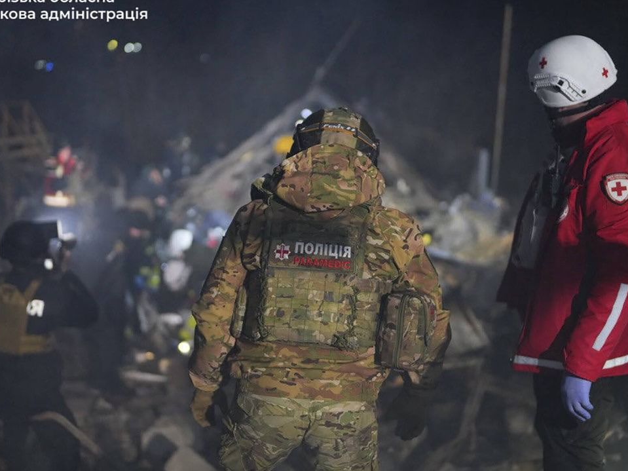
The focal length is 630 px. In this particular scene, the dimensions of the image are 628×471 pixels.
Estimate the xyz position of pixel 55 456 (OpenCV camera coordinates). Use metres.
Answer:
(-1.72, 1.47, 4.14)

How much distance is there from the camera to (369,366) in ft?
8.58

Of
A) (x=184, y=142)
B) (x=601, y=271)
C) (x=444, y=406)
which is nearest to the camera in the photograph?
(x=601, y=271)

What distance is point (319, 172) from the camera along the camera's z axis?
254cm

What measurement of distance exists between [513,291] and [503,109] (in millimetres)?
9266

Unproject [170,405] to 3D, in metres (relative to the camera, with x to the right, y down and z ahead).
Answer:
(-1.32, 1.56, 5.75)

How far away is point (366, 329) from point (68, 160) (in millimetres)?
12055

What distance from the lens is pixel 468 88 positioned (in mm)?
12479

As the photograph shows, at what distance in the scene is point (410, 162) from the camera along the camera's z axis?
1272 cm

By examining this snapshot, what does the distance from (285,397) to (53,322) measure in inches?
90.4

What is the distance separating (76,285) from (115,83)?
11.3m

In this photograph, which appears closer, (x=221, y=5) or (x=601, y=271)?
(x=601, y=271)

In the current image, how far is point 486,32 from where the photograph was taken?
38.2 feet

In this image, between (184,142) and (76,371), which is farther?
(184,142)

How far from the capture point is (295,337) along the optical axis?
2.51 metres

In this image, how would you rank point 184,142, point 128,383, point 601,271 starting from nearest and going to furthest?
point 601,271
point 128,383
point 184,142

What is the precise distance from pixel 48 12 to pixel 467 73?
7678mm

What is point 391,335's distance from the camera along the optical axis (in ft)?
8.28

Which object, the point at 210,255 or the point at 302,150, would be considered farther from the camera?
the point at 210,255

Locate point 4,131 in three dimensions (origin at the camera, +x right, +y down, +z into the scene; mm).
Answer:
(-6108, -2039, 12362)

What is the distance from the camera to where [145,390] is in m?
6.12

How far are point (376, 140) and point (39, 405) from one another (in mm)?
2959

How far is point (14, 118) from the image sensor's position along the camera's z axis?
1302 cm
